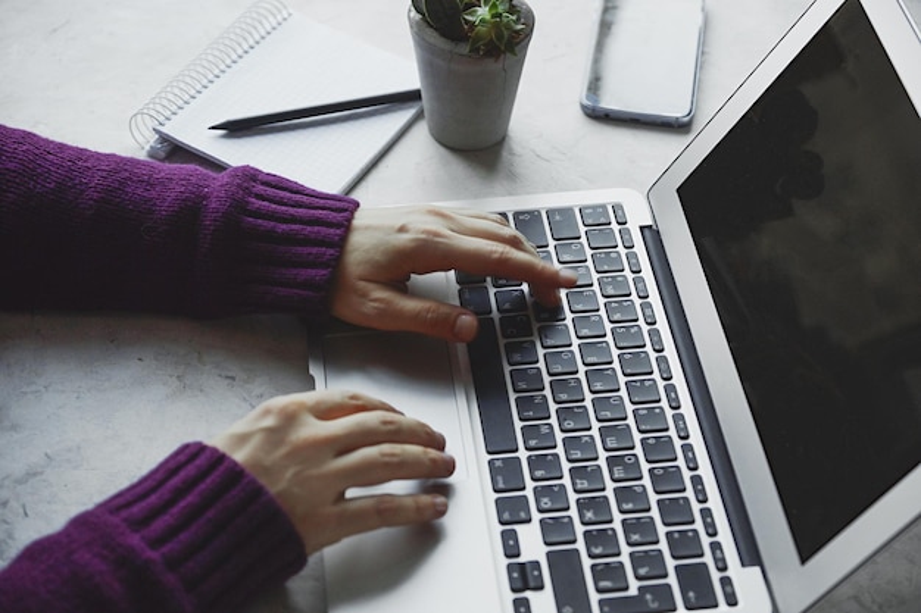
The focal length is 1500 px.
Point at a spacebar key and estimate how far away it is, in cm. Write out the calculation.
Location: (492, 390)
Edge pixels: (480, 318), (502, 452)
Size in pixels = √((502 - 480)² + (452 - 318)²) = 136 px
True size ≈ 8.4 cm
Distance = focal length × true size / size in pixels = 1500 × 8.4 / 136 = 92.6 cm
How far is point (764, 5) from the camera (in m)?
1.18
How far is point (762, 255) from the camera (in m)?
0.91
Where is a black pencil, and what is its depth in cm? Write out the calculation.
Location: (317, 110)
Edge pixels: (209, 128), (421, 94)
Size in pixels = √((421 - 209)² + (128 - 94)²) = 215 px
True size ≈ 15.0 cm
Distance = focal length × true size / size in pixels = 1500 × 15.0 / 215 = 104.7 cm
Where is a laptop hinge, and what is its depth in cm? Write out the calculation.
Location: (702, 397)
Edge pixels: (649, 227), (752, 565)
Size in pixels = √((752 - 649)² + (565 - 227)²) = 353 px
True size ≈ 21.8 cm
Distance = focal length × true size / size in pixels = 1500 × 21.8 / 353 = 92.6 cm
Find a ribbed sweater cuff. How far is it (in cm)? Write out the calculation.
Location: (284, 241)
Edge pixels: (271, 175), (299, 312)
Size in pixels = √((299 - 271)² + (312 - 175)²) = 140 px
True size ≈ 8.9 cm
Distance = focal length × true size / size in pixels = 1500 × 8.9 / 140 = 95.4 cm
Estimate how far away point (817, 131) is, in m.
0.90
